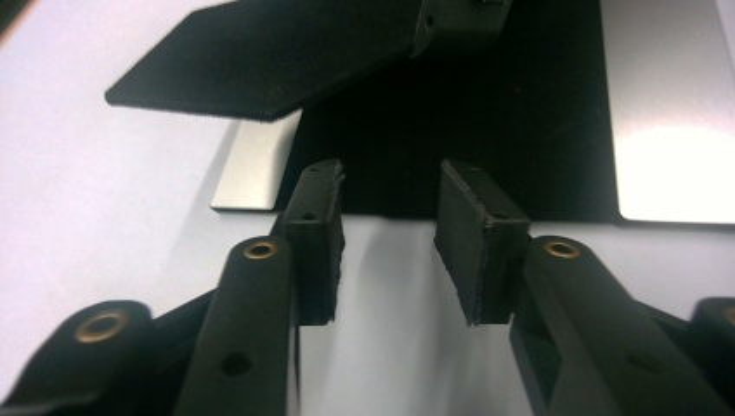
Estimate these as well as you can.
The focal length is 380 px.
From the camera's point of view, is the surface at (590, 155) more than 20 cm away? No
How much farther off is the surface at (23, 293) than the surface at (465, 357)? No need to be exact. 7 cm
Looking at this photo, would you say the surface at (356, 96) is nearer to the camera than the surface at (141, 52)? Yes
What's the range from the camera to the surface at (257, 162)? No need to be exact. 15 cm
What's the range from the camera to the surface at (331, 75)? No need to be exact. 9 cm
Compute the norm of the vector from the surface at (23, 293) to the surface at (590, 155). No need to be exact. 23 cm
